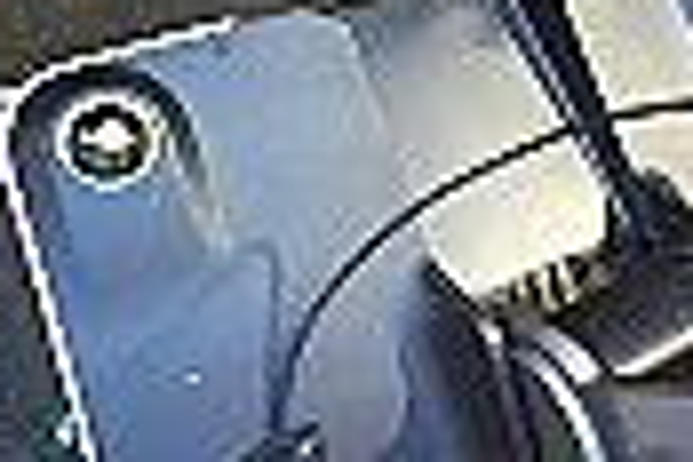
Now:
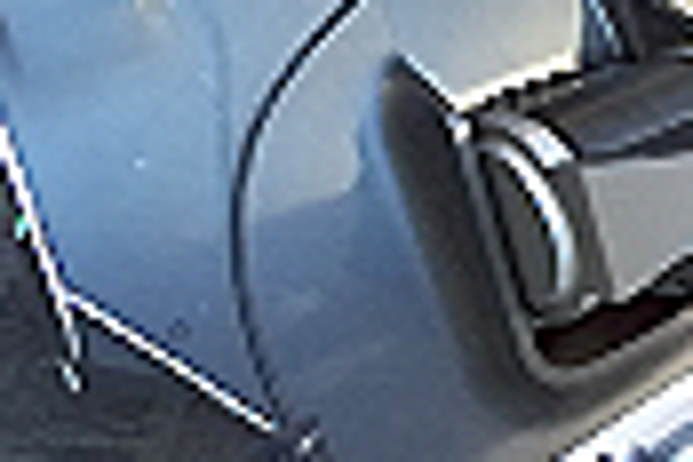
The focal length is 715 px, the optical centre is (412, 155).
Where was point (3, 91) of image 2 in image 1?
[67, 306]
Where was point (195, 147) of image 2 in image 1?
[243, 358]
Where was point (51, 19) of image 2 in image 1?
[116, 239]
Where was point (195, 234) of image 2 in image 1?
[240, 446]
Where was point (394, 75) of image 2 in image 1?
[429, 286]
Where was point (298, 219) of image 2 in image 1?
[338, 425]
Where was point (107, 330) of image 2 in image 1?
out of view
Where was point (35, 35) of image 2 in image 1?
[101, 255]
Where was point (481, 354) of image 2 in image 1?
out of view
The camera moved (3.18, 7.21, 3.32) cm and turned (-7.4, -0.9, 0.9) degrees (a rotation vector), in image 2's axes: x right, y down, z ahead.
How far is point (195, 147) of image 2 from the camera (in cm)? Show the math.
In image 1: (243, 358)
Lens distortion: small
Without the rotation = (243, 358) rotated by (7.4, 0.9, -0.9) degrees = (262, 263)
Disparity in y = 263 - 147 = 116 px
Pixels from centre = 263 - 155 = 108 px
Depth = (focal length * move down - pixels from centre * move ahead) / disparity = (715 * 7.21 - 108 * 3.32) / 116 = (5155.15 - 358.56) / 116 = 4796.59 / 116 = 41.3 cm
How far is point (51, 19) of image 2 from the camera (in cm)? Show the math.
In image 1: (116, 239)
Lens distortion: small
Without the rotation = (116, 239) rotated by (7.4, 0.9, -0.9) degrees = (132, 151)
Disparity in y = 151 - 19 = 132 px
Pixels from centre = 151 - 155 = -4 px
Depth = (focal length * move down - pixels from centre * move ahead) / disparity = (715 * 7.21 - (-4) * 3.32) / 132 = (5155.15 - (-13.28)) / 132 = 5168.43 / 132 = 39.2 cm
